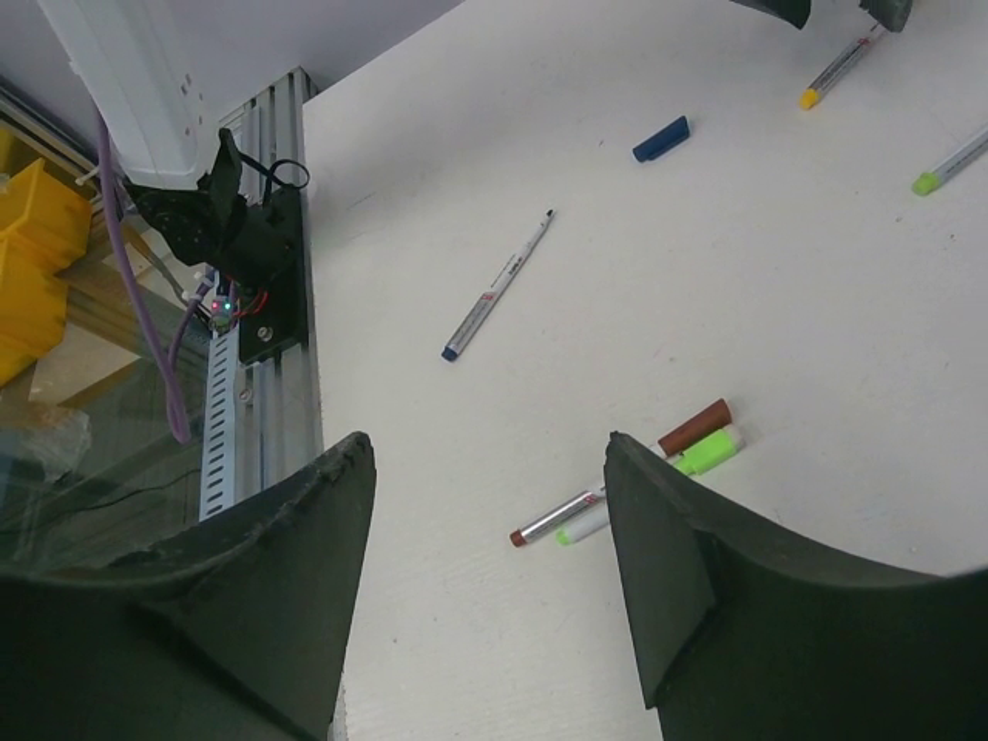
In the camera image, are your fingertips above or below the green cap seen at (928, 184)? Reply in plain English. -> In the camera image, the fingertips are below the green cap seen at (928, 184).
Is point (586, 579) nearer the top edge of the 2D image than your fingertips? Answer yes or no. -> No.
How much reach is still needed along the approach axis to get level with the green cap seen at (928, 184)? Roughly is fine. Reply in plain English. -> About 8 inches.
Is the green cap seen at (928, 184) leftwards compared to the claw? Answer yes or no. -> no
